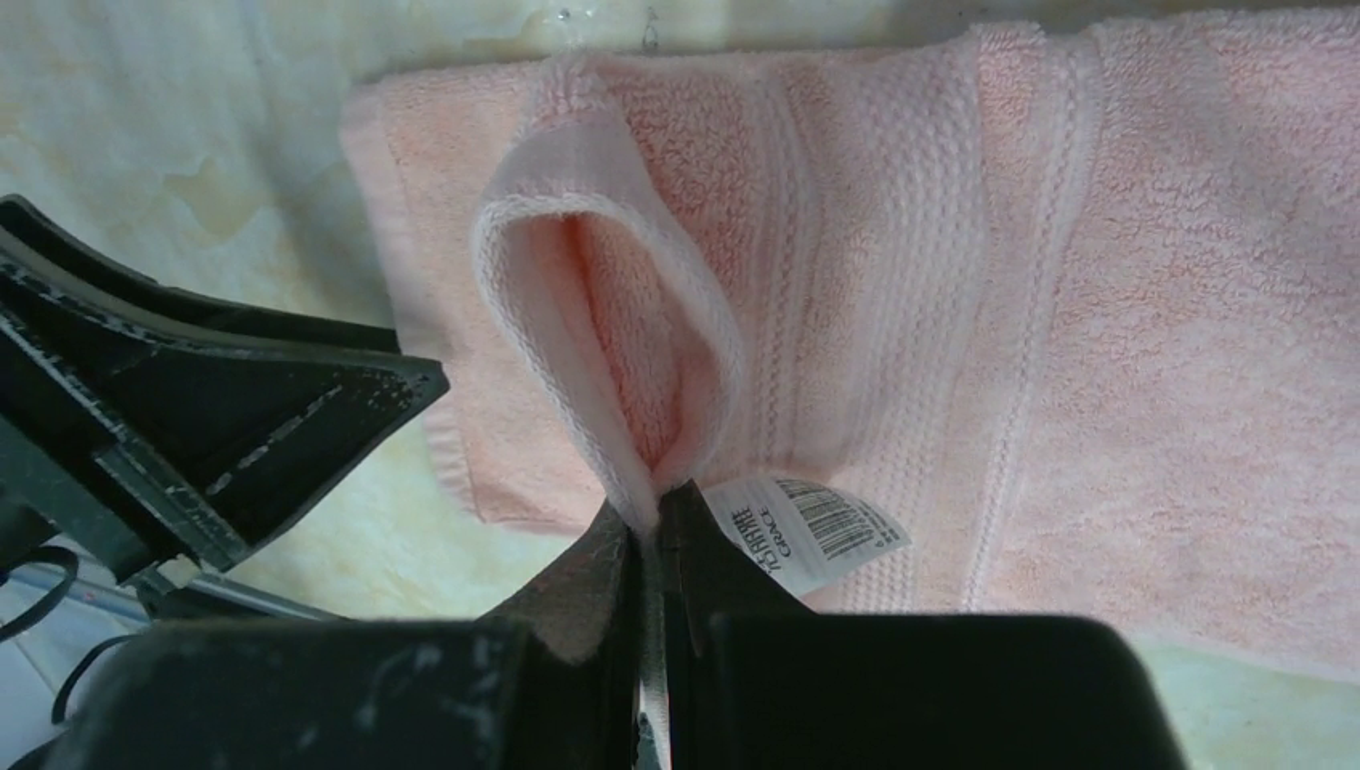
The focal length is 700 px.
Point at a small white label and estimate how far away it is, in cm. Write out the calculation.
Position in the image: (805, 528)
Opposite edges: (785, 478), (837, 578)
Size in the image = √((837 − 785)² + (578 − 478)²) = 113 px
Real size ≈ 2.5 cm
Distance = focal length × real size / size in the image = 700 × 2.5 / 113 = 15.5 cm
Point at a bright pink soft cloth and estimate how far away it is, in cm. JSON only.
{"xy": [947, 276], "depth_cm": 17.5}
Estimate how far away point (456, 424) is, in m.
0.264
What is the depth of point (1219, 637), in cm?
21.8
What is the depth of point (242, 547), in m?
0.192
